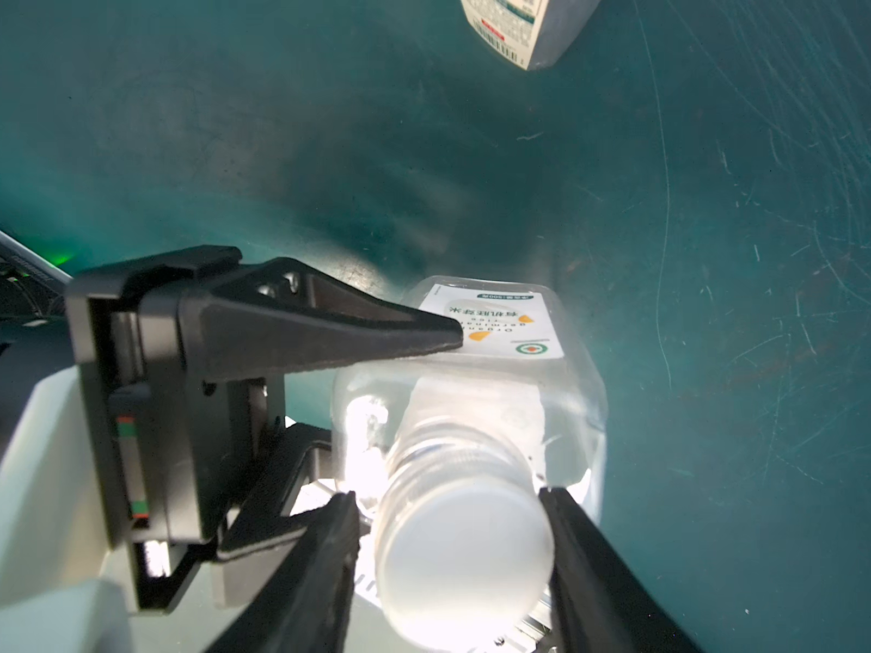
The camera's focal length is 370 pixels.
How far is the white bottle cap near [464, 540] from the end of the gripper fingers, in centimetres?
2.0
